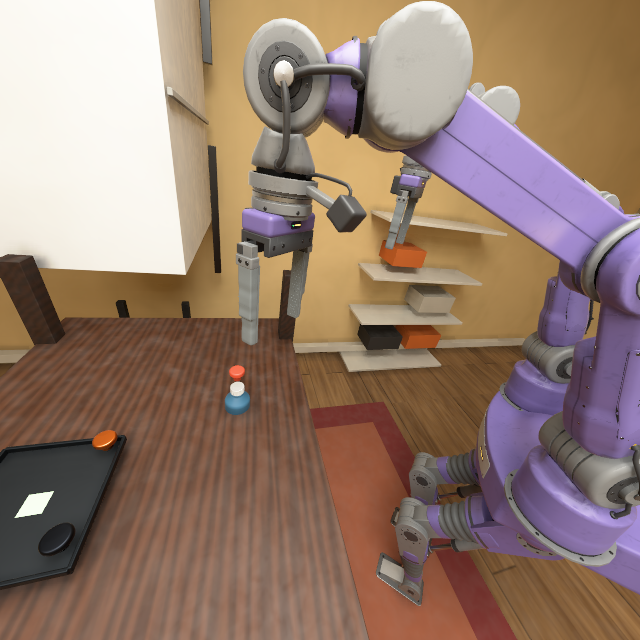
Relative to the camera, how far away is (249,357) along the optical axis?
809mm

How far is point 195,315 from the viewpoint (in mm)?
1743

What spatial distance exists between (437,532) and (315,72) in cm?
105.9

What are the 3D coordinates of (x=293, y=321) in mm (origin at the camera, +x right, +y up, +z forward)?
(-91, -5, 888)

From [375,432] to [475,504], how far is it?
2.877 feet

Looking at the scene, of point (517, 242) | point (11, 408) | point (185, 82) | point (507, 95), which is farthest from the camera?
point (517, 242)

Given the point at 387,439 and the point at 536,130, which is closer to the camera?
the point at 387,439

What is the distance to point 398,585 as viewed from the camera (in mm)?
977

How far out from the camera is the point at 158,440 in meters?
0.545

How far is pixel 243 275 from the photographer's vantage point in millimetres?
268

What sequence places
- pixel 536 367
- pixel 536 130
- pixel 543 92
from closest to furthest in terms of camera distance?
pixel 536 367, pixel 543 92, pixel 536 130

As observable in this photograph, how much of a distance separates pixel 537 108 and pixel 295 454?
231.4 centimetres

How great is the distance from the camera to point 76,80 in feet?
1.760

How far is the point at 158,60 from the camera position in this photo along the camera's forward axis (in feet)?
1.802

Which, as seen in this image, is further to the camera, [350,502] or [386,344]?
[386,344]

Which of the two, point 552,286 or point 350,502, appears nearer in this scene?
point 552,286

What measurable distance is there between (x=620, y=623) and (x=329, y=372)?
1664 millimetres

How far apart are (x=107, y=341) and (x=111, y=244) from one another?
28.6cm

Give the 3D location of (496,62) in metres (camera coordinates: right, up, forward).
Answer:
(0.948, 1.383, 1.396)

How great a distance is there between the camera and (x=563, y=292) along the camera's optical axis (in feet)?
1.998

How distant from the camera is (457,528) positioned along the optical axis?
71.9 cm

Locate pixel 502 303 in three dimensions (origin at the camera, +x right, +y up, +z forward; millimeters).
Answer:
(1691, 153, 2407)

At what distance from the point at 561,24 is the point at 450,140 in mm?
2126
